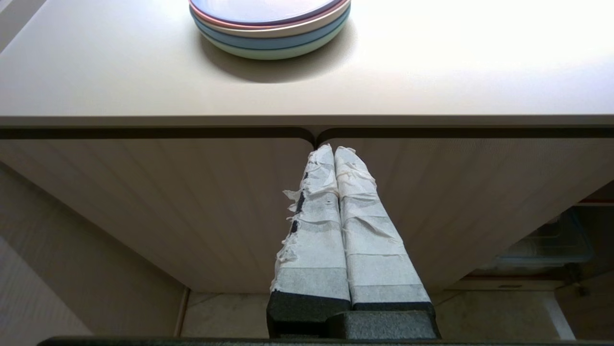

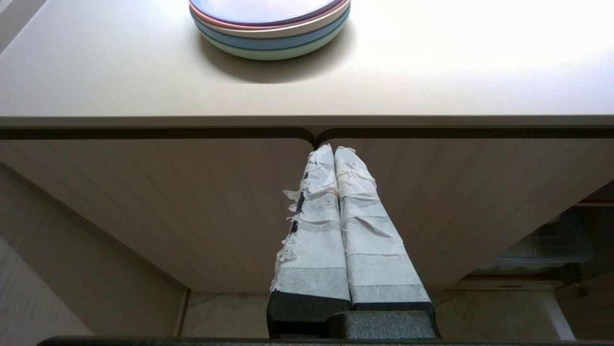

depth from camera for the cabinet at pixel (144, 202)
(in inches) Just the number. 17.0
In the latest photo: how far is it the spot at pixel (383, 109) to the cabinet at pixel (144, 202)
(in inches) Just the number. 13.6
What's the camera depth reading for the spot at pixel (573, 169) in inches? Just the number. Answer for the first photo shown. 13.8
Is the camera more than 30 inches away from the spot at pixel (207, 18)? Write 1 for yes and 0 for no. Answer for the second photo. 0
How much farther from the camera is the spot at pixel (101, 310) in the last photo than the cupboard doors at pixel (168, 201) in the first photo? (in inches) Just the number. 5.9
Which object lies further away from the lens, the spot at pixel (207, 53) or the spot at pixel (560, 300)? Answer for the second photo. spot at pixel (560, 300)
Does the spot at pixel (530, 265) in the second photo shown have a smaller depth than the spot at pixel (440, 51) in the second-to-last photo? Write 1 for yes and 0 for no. 0
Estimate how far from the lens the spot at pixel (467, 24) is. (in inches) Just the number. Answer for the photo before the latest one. 13.3
